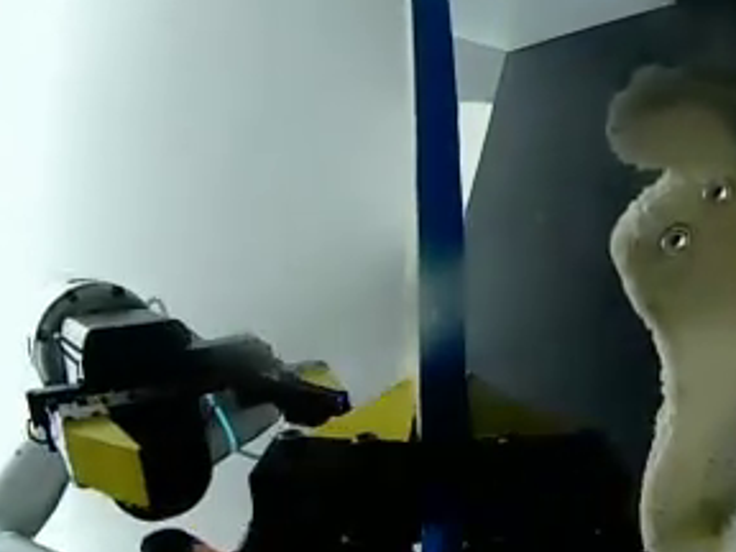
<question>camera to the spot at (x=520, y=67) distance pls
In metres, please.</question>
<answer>0.57m</answer>
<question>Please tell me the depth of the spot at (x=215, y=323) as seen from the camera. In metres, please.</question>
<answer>1.72m</answer>
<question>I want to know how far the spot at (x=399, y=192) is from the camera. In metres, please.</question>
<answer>1.59m</answer>
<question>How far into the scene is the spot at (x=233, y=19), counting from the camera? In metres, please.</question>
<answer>1.40m</answer>
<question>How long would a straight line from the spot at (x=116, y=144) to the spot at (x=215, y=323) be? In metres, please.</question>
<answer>0.65m</answer>
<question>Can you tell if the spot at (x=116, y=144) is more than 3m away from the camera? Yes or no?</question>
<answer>no</answer>
